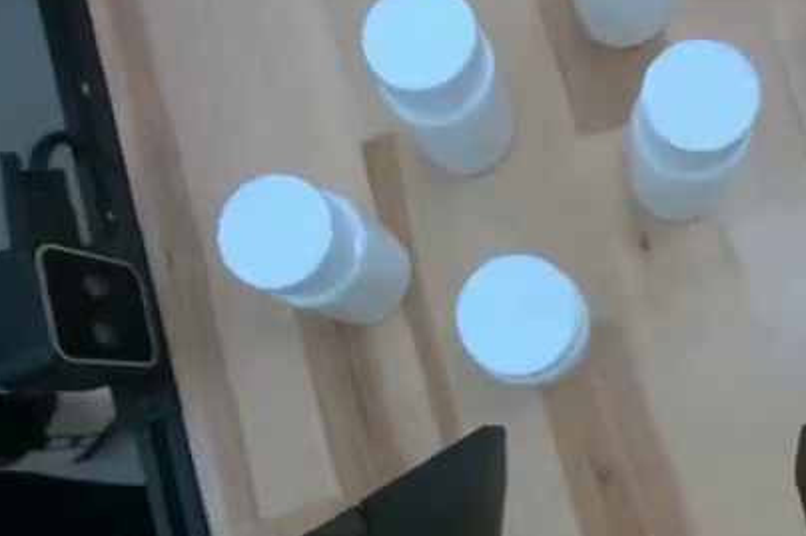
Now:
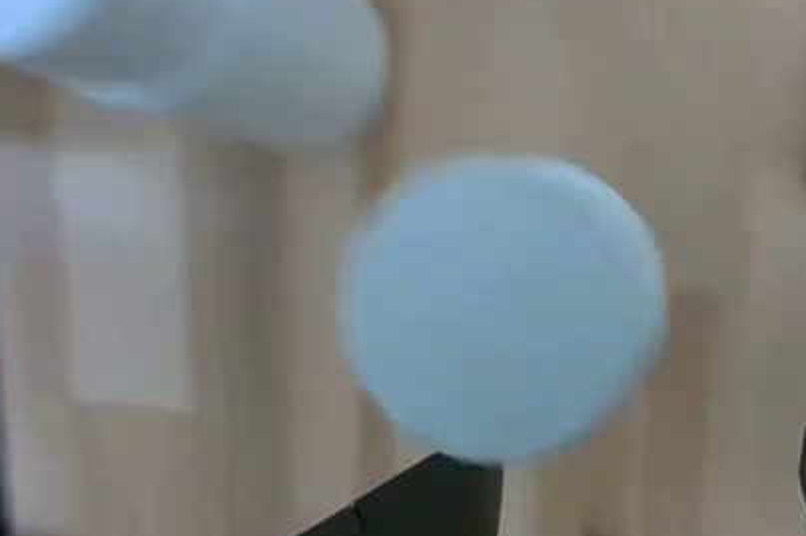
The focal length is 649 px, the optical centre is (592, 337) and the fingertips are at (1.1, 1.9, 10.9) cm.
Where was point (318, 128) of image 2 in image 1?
[389, 303]
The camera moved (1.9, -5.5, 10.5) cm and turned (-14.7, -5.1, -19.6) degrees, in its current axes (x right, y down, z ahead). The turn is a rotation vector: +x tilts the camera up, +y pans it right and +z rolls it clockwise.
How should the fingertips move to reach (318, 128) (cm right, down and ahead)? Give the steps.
In image 1: (389, 303)
Lens distortion: small
Without the rotation = (389, 303) rotated by (14.7, 5.1, 19.6) degrees = (493, 75)
Parallax in x = 493 - 318 = 175 px
Pixels from centre = 493 - 592 = -99 px
Depth = (focal length * move right - pixels from centre * move ahead) / parallax = (649 * 1.9 - (-99) * 10.5) / 175 = (1233.1 - (-1039.5)) / 175 = 2272.6 / 175 = 13.0 cm
Right of the camera = (x - centre x) * depth / focal length = (318 - 592) * 13.0 / 649 = -5.5 cm
Down from the camera = (y - centre y) * depth / focal length = (128 - 337) * 13.0 / 649 = -4.2 cm
From the fingertips = (right, down, depth) - fingertips = (-5.5, -4.2, 13.0) - (1.1, 1.9, 10.9) = (-6.6, -6.1, 2.1) cm
If I closed now, would that point be between the fingertips? no
